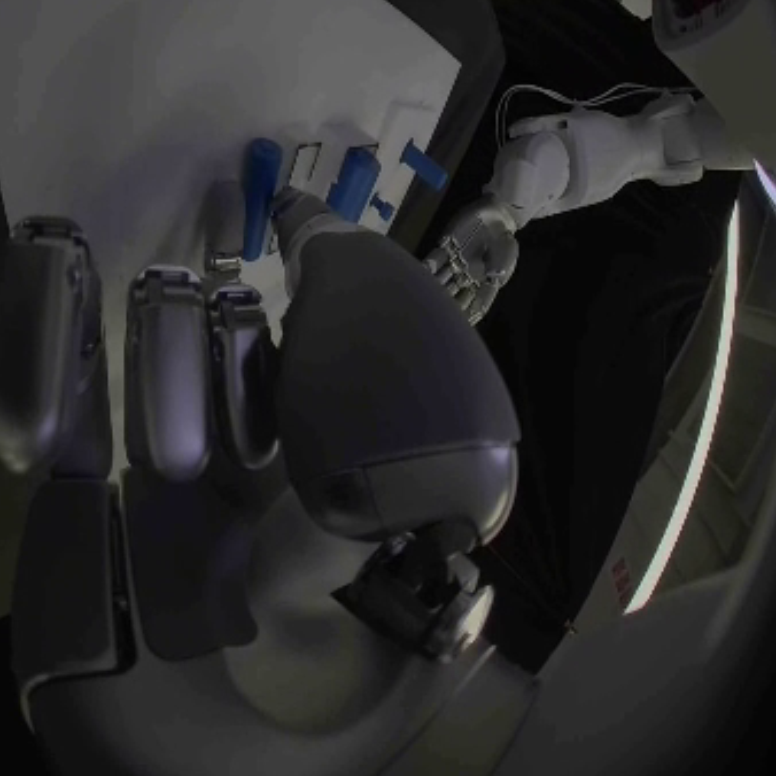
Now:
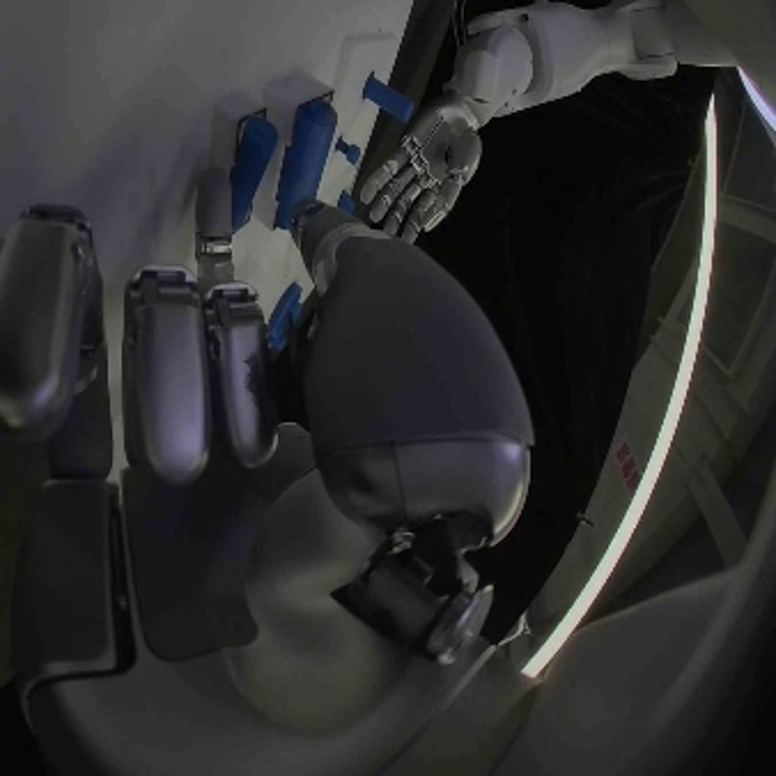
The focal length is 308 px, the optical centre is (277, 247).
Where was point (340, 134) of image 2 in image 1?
[377, 191]
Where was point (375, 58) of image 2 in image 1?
[415, 126]
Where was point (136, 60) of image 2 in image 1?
[223, 69]
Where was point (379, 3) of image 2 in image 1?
[424, 77]
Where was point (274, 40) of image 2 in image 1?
[332, 87]
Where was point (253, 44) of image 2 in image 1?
[315, 86]
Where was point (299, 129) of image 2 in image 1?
[345, 171]
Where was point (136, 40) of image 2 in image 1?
[226, 52]
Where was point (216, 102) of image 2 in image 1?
[278, 128]
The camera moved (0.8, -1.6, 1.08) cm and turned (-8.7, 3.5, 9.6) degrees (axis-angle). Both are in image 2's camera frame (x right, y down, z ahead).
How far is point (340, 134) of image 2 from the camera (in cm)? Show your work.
In image 1: (377, 191)
Lens distortion: too large to triangulate
Depth ≈ 24.5 cm
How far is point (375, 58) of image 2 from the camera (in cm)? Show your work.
In image 1: (415, 126)
Lens distortion: too large to triangulate
Depth ≈ 23.2 cm
